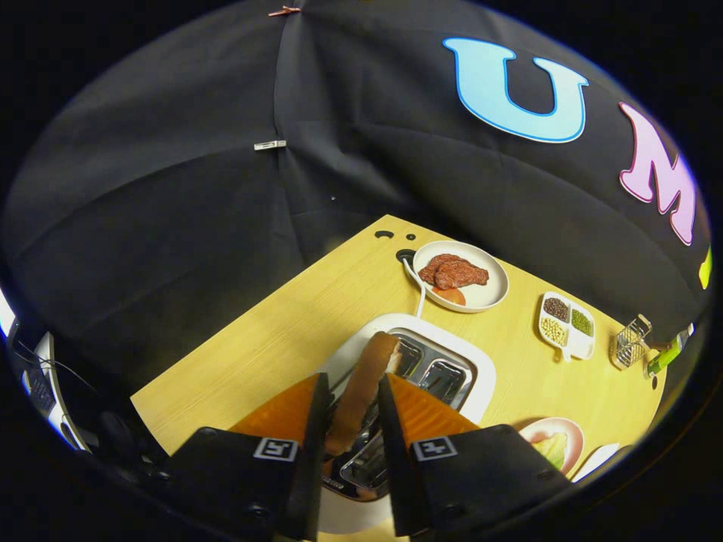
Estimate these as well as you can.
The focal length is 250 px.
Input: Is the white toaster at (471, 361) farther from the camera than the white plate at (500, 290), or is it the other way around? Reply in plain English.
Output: For the white toaster at (471, 361) versus the white plate at (500, 290), the deeper object is the white plate.
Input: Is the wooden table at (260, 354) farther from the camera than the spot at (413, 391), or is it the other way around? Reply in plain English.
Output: For the wooden table at (260, 354) versus the spot at (413, 391), the deeper object is the wooden table at (260, 354).
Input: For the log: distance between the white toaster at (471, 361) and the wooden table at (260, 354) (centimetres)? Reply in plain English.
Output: Measured in 3D, the distance from the white toaster at (471, 361) to the wooden table at (260, 354) is 30.9 cm.
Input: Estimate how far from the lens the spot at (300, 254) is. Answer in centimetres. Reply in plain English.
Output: From where the picture was taken, the spot at (300, 254) is about 87.9 cm away.
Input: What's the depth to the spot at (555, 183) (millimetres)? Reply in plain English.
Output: Relative to the camera, the spot at (555, 183) sits at a depth of 388 mm.
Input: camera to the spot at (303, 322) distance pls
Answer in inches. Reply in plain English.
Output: The spot at (303, 322) appears at a camera distance of 15.7 in.
